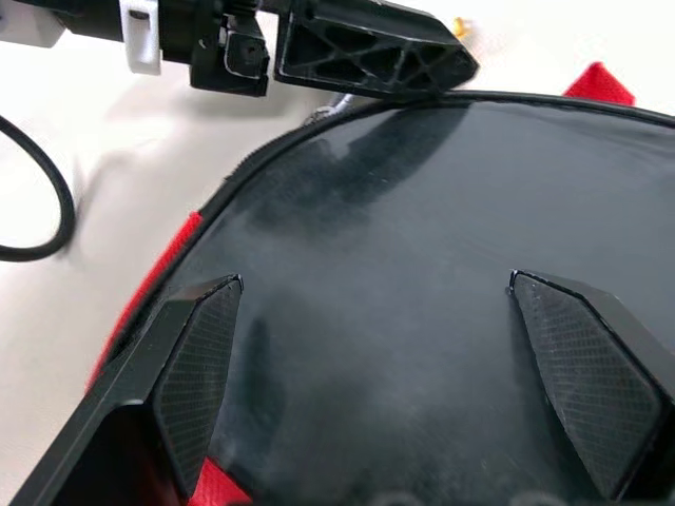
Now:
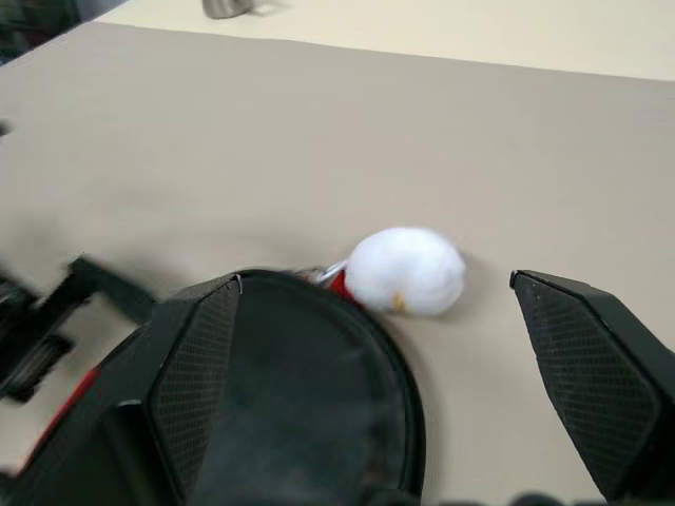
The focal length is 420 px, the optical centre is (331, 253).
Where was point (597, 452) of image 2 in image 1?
on the gripper
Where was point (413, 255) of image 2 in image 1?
out of view
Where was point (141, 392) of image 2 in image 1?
on the gripper
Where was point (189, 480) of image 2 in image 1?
on the gripper
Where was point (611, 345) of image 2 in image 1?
on the gripper
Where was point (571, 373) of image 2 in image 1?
on the gripper
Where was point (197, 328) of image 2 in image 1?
on the gripper
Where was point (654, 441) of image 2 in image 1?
on the gripper
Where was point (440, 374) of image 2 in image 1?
out of view
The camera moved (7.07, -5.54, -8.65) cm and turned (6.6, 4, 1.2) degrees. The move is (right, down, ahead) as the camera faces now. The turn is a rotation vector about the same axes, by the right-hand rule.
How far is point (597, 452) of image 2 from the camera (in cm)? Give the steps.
Match in image 1: it moves with the camera, so can't triangulate
Depth by eye ~ 7.1 cm
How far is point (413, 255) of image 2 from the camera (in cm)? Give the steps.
Match in image 1: out of view, so can't triangulate
Depth by eye ~ 22.4 cm
